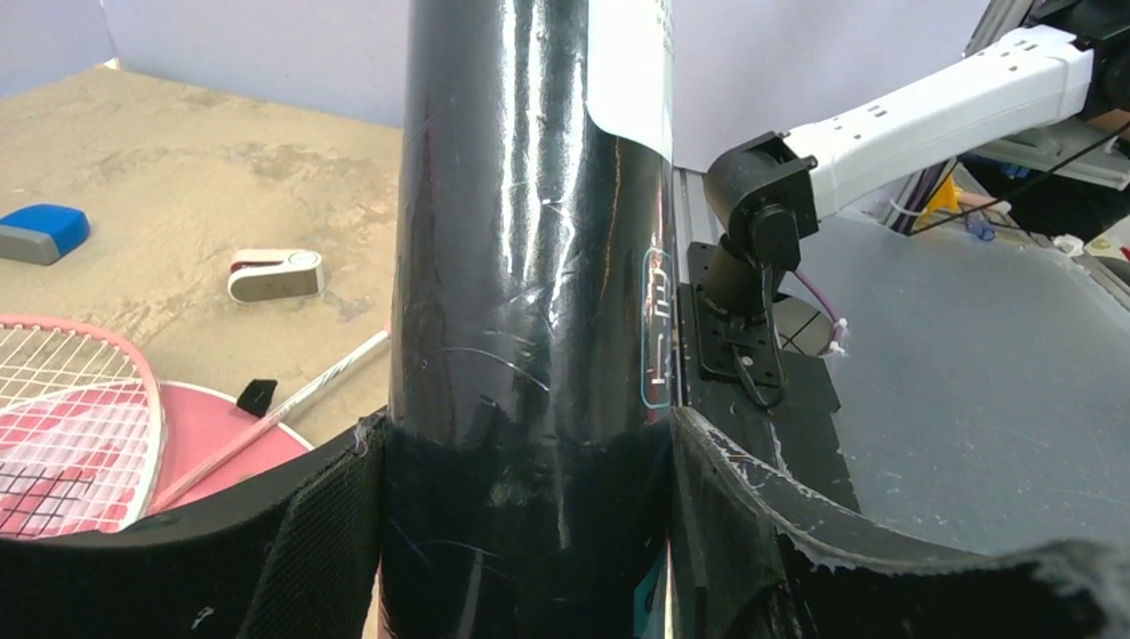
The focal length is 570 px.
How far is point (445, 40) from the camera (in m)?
0.113
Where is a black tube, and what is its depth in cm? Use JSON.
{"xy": [528, 486], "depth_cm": 10.2}
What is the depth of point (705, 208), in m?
0.687
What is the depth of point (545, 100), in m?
0.108
